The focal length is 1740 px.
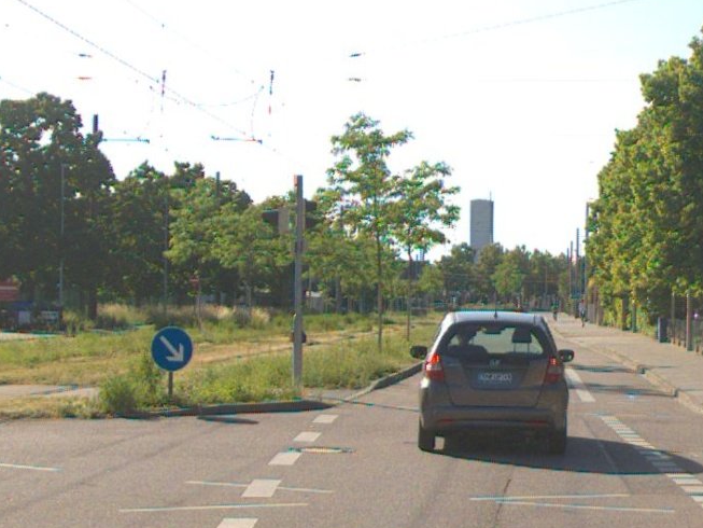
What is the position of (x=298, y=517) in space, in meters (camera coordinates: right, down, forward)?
(-0.40, 1.84, 13.32)

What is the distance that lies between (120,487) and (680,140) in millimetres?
41738

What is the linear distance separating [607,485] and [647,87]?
40274 mm

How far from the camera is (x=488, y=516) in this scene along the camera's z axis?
1344 centimetres

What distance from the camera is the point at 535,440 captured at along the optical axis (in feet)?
60.4

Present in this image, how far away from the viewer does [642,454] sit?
64.3ft

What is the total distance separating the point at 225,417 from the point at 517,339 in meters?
6.95

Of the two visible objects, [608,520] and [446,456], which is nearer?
[608,520]

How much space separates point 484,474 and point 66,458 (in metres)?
4.34

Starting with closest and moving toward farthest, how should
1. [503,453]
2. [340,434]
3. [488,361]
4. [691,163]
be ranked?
[488,361]
[503,453]
[340,434]
[691,163]

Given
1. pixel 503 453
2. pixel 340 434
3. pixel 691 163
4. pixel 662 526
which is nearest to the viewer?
pixel 662 526

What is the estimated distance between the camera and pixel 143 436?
21.0 metres

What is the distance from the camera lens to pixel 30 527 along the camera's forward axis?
41.9 feet

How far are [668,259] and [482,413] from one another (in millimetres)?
38351

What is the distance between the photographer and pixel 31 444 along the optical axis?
19.8 m

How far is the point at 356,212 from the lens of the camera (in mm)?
45153

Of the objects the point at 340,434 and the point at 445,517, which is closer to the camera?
the point at 445,517

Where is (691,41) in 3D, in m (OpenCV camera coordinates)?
(10.84, -6.77, 54.83)

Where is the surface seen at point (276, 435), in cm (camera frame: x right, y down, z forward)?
(-92, 202, 2172)

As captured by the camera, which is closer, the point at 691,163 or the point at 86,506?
the point at 86,506

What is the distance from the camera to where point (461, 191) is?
55.2 metres

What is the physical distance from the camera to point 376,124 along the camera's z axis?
44816mm

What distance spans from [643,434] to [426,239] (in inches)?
1249
